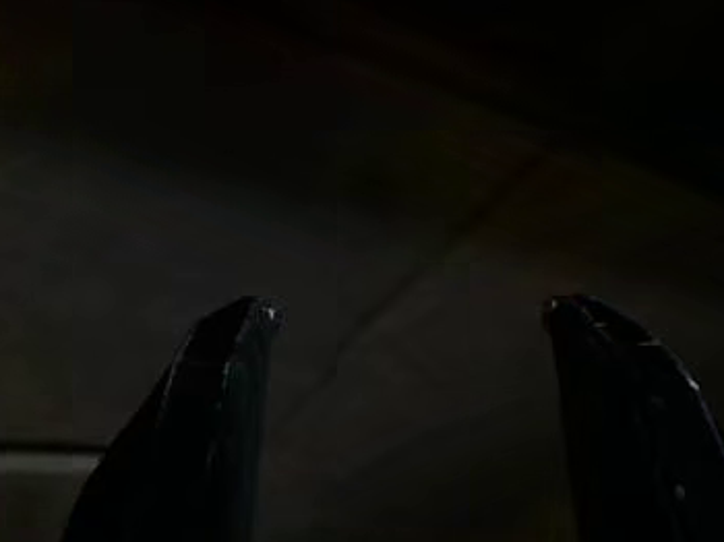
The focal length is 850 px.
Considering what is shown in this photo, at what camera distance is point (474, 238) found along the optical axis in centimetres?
23.5

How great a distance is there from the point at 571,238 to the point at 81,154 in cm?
14.1

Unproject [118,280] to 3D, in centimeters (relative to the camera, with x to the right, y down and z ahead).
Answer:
(-6.0, 0.2, 20.6)

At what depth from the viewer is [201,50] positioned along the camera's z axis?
0.522ft

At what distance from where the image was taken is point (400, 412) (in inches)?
11.68

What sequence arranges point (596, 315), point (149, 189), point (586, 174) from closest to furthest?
1. point (596, 315)
2. point (149, 189)
3. point (586, 174)

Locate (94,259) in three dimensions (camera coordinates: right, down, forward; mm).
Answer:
(-63, -3, 198)

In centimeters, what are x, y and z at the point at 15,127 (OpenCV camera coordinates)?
(-6.8, -2.9, 16.3)

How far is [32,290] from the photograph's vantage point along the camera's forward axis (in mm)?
201

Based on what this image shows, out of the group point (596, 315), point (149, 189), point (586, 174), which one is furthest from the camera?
point (586, 174)

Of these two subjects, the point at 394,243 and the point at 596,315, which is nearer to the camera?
the point at 596,315

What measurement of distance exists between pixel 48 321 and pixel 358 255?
3.21 inches

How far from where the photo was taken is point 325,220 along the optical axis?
0.212 meters

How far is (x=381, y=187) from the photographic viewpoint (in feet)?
0.682

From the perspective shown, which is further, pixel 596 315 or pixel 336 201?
pixel 336 201

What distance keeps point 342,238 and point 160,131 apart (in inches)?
2.47

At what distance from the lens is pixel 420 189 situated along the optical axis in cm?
21.3

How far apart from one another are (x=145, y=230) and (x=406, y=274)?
0.077 metres

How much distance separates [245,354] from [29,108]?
9.3cm

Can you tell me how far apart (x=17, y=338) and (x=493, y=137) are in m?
0.130

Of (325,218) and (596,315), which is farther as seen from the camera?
(325,218)

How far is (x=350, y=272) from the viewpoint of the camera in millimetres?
231

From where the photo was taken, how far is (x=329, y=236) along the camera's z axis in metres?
0.217
